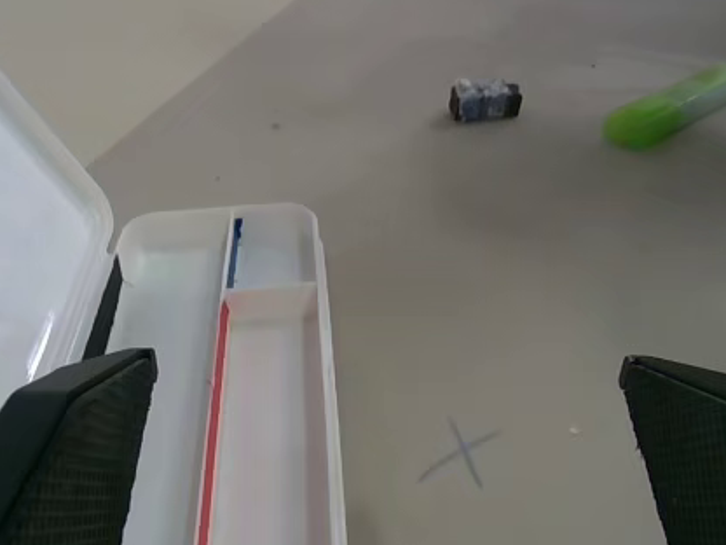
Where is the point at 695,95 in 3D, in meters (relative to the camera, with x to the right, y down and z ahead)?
(0.194, -0.103, 0.415)

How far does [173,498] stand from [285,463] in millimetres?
35

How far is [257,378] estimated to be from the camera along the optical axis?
0.237 meters

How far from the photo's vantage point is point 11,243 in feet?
0.712

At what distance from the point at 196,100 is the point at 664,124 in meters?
0.280

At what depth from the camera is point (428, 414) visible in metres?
0.226

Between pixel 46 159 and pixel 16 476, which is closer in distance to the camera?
pixel 16 476

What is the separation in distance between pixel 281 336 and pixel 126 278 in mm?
80

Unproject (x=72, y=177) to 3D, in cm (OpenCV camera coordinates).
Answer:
(-10.8, -3.5, 25.6)

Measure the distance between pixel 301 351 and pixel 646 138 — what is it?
0.807ft

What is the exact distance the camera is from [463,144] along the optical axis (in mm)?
386

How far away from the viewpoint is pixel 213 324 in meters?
0.258

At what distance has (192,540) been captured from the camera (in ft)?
0.620

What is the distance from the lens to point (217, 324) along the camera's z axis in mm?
256

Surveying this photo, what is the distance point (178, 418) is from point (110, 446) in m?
0.152

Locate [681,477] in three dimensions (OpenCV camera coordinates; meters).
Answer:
(0.040, 0.026, 0.085)

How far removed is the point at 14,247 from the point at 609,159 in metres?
0.289

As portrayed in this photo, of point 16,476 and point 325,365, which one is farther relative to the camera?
point 325,365

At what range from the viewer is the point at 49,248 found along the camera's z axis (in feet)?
0.768

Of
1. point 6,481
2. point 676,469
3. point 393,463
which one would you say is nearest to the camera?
point 6,481

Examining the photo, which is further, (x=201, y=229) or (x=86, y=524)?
(x=201, y=229)

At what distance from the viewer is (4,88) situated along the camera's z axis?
9.13 inches

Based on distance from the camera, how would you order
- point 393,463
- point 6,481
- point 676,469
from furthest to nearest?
point 393,463
point 676,469
point 6,481
